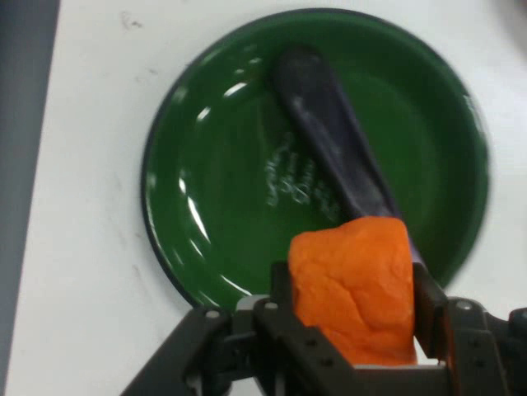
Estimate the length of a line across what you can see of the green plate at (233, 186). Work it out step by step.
Real size ≈ 22.6 cm
Edge pixels: (142, 173), (482, 134)
Size in pixels = √((482 − 142)² + (173 − 134)²) = 342 px
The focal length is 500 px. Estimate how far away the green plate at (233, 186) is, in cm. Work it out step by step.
Depth = focal length × real size ÷ size in pixels = 500 × 22.6 ÷ 342 = 33.0 cm
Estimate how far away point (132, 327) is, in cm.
36.8
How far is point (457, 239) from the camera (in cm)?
31.1
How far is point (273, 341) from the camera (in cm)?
11.6
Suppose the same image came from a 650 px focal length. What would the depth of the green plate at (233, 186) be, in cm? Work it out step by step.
Depth = focal length × real size ÷ size in pixels = 650 × 22.6 ÷ 342 = 43.0 cm
